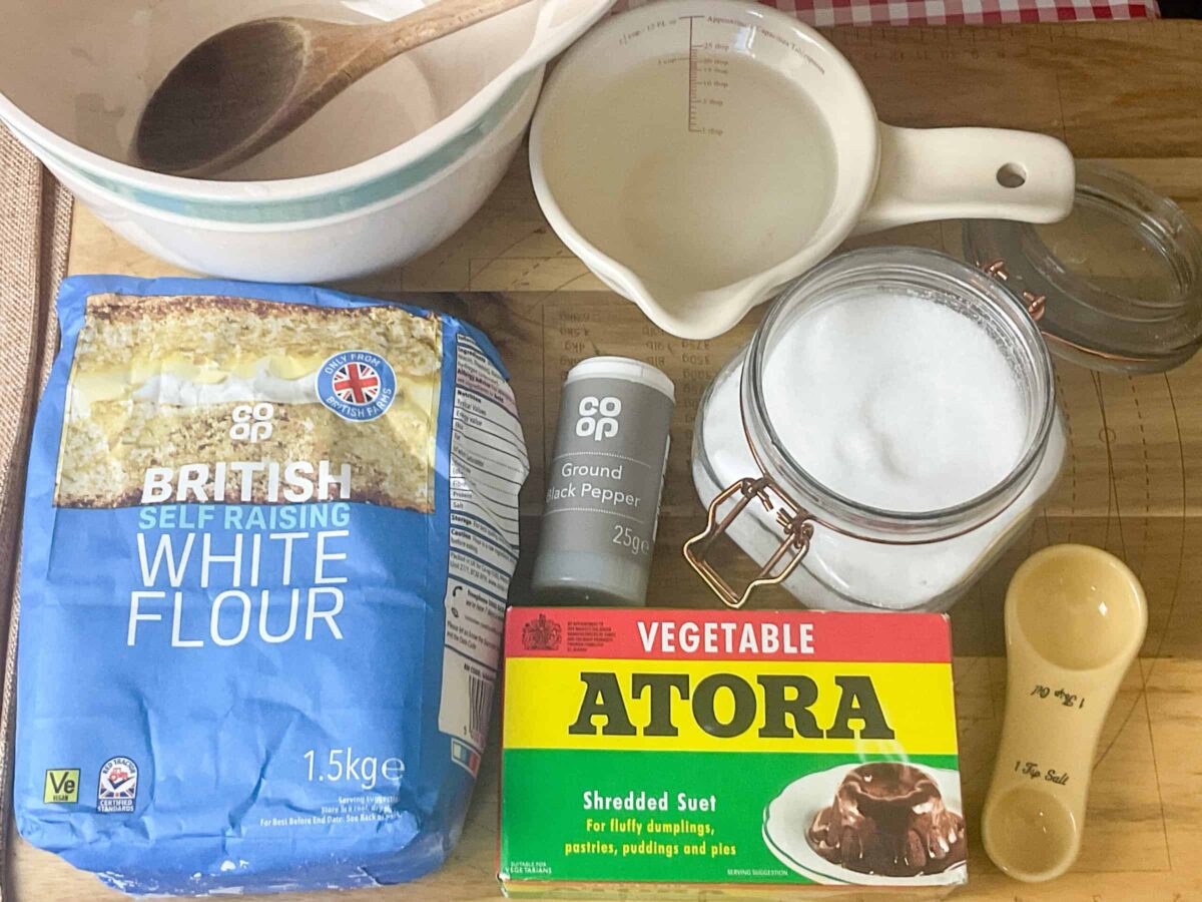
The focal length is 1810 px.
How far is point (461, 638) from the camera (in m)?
0.514
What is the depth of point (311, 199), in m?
0.492
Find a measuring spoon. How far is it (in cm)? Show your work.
Pixel: (1058, 702)
Opposite edges: (1022, 879), (1089, 547)
Apparent size = √((1089 - 1022)² + (879 - 547)²) = 339 px
True size ≈ 10.0 cm
Depth = focal length · true size / apparent size = 1810 · 10.0 / 339 = 53.4 cm
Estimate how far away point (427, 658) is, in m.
0.504
